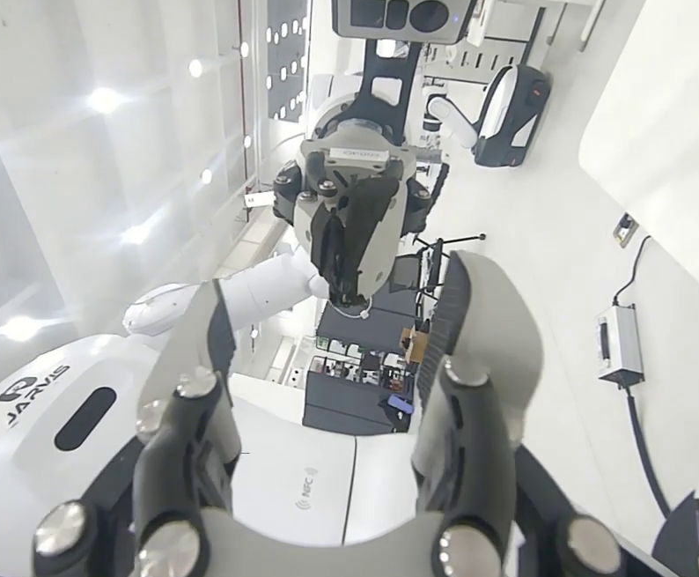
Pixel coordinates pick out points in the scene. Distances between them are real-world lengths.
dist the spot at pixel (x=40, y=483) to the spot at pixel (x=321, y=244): 34.8 cm
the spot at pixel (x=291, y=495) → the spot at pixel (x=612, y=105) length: 63.5 cm
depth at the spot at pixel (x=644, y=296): 141.9 cm
